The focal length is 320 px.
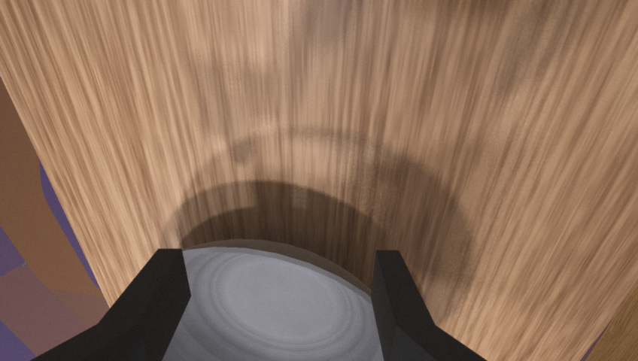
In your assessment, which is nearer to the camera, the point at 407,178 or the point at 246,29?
the point at 246,29

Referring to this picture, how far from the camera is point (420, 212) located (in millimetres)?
157

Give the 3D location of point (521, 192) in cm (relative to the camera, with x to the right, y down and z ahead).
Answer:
(9.0, 0.6, 14.4)

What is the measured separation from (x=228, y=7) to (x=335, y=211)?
10.1 cm

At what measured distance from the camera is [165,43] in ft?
0.442

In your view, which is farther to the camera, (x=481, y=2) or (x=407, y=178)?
(x=407, y=178)

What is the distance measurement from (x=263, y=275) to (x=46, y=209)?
5.52 inches

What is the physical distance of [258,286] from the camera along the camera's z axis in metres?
0.198

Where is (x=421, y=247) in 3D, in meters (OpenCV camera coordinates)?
(0.053, 0.035, 0.168)

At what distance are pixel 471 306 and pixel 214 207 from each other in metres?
0.155

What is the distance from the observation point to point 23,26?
14.0 centimetres

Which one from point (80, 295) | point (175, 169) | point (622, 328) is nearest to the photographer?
point (175, 169)

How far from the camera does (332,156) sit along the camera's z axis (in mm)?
149

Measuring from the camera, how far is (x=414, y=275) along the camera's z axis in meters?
0.179

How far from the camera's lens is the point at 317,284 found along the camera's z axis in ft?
0.618

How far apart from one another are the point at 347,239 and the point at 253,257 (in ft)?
0.181

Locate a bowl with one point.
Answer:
[271,307]

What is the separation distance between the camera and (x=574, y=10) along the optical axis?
10.8cm
